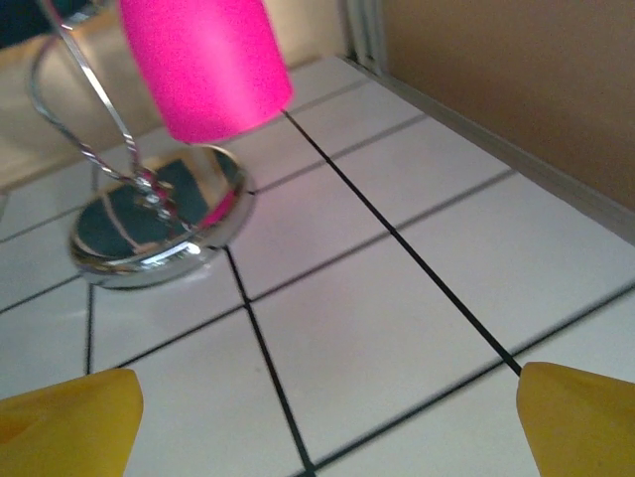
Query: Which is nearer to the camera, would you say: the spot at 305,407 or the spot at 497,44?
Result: The spot at 305,407
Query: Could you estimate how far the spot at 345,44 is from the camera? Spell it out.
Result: Forty-nine centimetres
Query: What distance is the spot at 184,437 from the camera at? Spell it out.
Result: Nineteen centimetres
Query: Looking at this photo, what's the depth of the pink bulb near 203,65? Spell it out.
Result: Twenty centimetres
